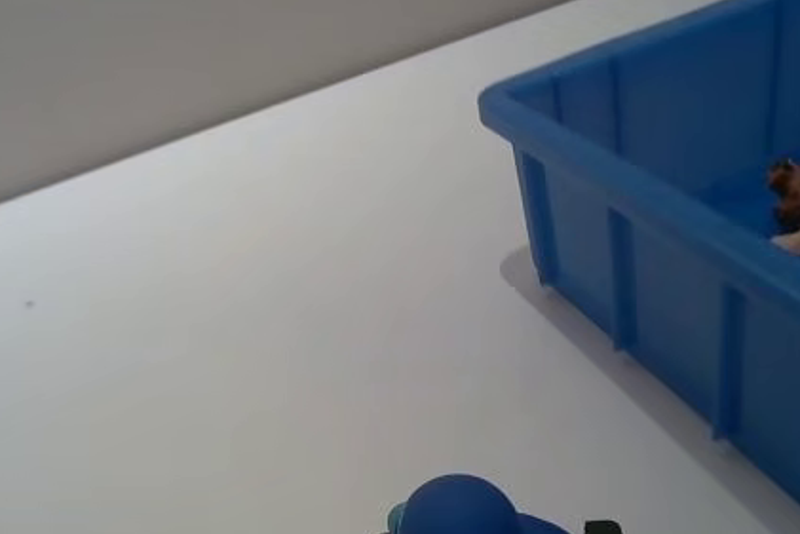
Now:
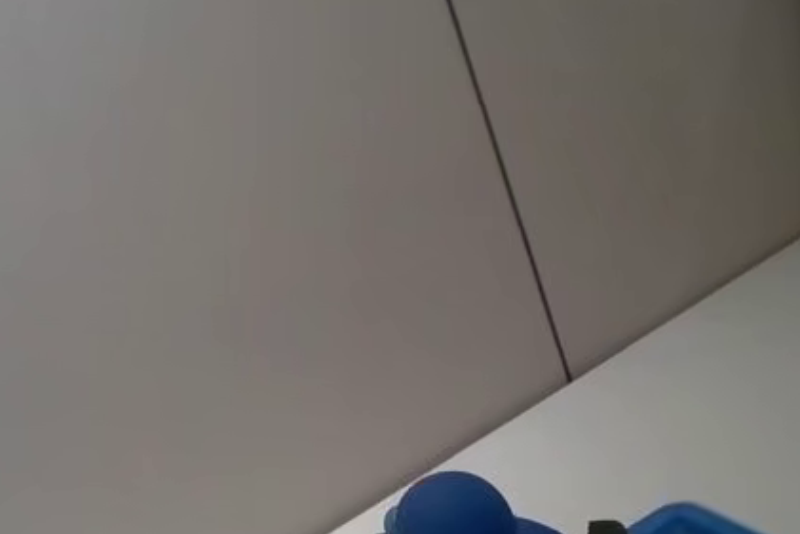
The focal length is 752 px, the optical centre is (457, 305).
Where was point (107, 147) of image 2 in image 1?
out of view
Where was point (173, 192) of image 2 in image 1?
out of view
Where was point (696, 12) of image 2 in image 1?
out of view
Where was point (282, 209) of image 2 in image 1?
out of view
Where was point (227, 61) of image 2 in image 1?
out of view
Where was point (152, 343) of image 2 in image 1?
out of view
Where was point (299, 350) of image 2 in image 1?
out of view
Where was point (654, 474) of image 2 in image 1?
hidden
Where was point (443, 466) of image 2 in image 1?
[533, 14]
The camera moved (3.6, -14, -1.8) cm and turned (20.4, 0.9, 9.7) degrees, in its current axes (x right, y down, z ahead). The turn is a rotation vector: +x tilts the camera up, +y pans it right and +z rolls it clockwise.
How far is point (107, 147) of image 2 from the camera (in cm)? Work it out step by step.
In image 1: out of view, so can't triangulate
Depth by eye ~ 45.8 cm
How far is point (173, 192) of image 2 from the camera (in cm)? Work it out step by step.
In image 1: out of view, so can't triangulate
Depth by eye ~ 48.0 cm
